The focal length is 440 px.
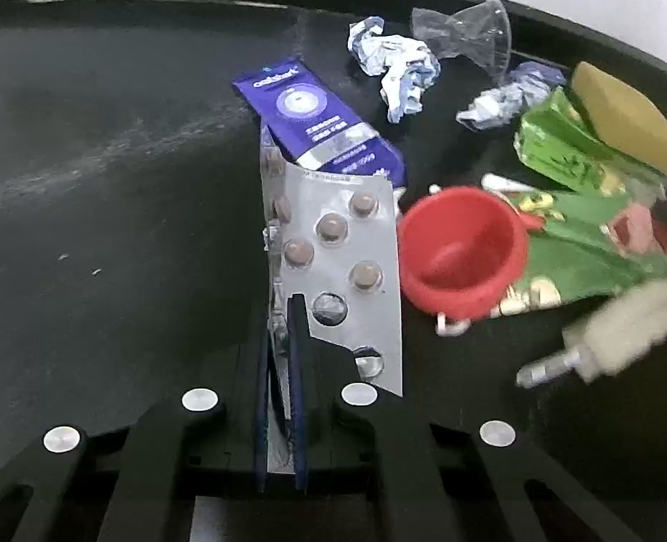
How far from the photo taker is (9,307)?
0.21m

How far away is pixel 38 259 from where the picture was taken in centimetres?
21.9

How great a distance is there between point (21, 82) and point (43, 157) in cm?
9.2

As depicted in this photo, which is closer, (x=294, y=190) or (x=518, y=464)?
(x=518, y=464)

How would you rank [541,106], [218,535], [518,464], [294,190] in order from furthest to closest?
1. [541,106]
2. [218,535]
3. [294,190]
4. [518,464]

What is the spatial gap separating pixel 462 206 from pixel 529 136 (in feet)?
0.34

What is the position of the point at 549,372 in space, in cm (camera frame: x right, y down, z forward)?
(11.9, 5.8, 21.7)

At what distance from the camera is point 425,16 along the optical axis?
278 millimetres

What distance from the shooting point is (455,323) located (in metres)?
0.23

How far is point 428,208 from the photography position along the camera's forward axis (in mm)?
222

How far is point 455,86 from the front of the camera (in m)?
0.31

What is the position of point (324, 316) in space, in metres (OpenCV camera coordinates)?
(-0.003, 0.016, 0.152)

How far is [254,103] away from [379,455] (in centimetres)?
25.3

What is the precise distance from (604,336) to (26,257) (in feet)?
1.11

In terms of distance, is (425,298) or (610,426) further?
(610,426)

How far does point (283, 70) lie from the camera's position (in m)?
0.28

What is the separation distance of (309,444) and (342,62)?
0.29m

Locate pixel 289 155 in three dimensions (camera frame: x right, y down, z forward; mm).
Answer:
(-26, -69, 255)

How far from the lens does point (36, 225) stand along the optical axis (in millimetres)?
225

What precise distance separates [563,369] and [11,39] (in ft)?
1.62

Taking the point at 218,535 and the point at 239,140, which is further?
the point at 239,140

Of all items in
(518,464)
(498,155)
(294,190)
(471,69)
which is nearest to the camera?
(518,464)

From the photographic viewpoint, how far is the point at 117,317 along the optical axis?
21.6 centimetres
